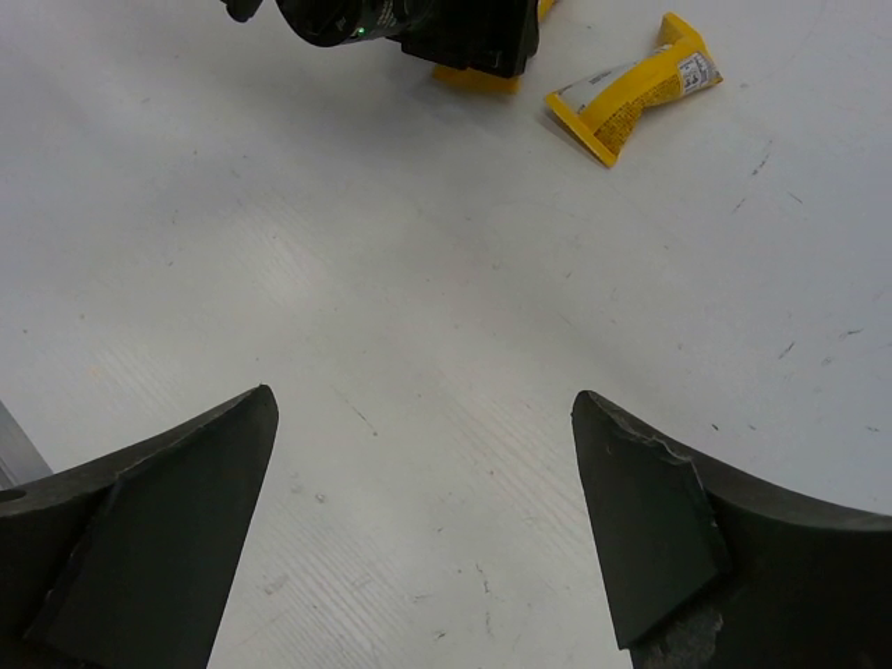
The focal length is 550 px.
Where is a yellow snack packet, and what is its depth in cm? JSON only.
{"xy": [602, 105], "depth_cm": 36.6}
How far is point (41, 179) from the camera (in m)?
0.392
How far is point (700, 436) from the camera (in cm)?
31.9
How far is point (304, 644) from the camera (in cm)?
29.1
